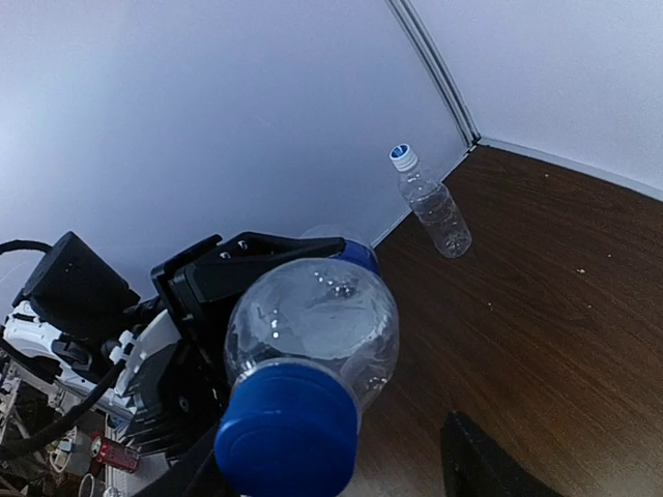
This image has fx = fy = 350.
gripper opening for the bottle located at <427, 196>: 5.9 cm.
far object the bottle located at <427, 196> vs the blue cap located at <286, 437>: The bottle.
